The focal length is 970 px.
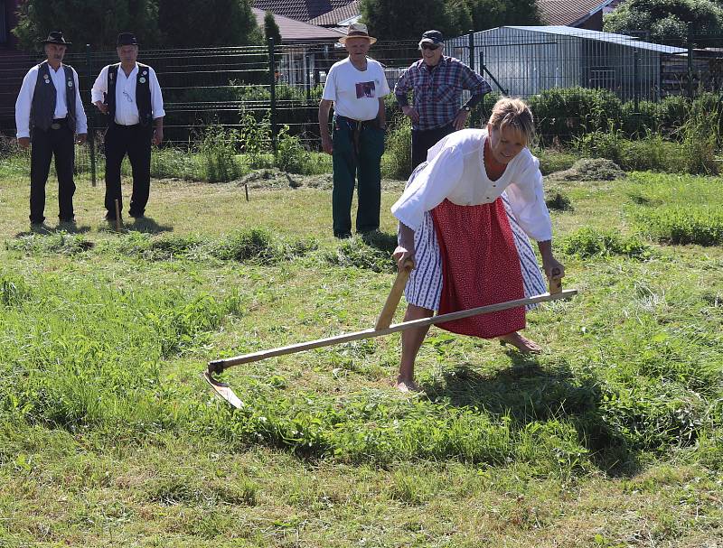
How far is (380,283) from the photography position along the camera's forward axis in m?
7.08

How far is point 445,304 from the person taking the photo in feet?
16.5

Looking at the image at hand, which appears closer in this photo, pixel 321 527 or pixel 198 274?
pixel 321 527

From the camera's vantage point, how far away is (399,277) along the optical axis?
4629 millimetres

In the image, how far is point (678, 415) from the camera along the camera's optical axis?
427 cm

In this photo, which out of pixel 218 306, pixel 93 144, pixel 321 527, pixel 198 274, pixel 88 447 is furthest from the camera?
pixel 93 144

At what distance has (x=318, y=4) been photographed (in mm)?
44844

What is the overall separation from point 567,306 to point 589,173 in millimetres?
6732

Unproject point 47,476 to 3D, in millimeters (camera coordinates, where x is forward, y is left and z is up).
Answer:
(3961, 1283, -827)

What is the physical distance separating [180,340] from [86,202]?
6793mm

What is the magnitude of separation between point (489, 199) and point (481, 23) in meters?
32.1

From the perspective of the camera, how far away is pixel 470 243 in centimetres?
500

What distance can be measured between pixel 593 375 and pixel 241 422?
68.1 inches

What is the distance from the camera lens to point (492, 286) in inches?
199

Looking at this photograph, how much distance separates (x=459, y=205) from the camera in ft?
16.2

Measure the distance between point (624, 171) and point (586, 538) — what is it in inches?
409

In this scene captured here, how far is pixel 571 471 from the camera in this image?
395cm

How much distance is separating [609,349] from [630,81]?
12670 millimetres

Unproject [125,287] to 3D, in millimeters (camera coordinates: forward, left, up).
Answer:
(7016, 1710, -98)

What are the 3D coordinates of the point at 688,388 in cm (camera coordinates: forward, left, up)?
(454, -153, -54)

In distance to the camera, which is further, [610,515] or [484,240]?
[484,240]

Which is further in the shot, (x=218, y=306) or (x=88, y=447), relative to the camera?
(x=218, y=306)

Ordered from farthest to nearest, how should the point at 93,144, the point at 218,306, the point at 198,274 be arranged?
the point at 93,144 > the point at 198,274 > the point at 218,306
